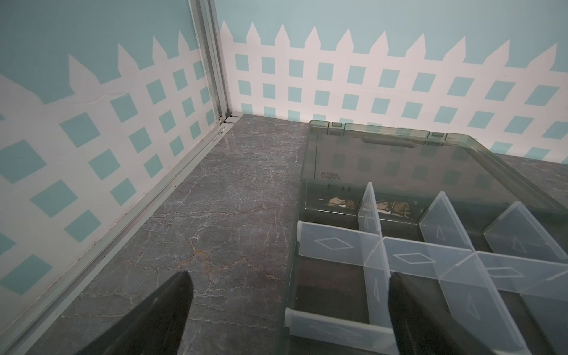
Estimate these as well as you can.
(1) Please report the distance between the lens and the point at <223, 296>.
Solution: 18.8 cm
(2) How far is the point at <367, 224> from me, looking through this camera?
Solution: 20.3 cm
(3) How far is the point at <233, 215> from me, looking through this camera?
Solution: 25.4 cm
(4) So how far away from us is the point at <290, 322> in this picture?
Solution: 14.1 cm
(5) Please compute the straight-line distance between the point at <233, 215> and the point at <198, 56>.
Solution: 33.1 cm
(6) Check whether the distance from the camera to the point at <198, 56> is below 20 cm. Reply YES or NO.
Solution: NO
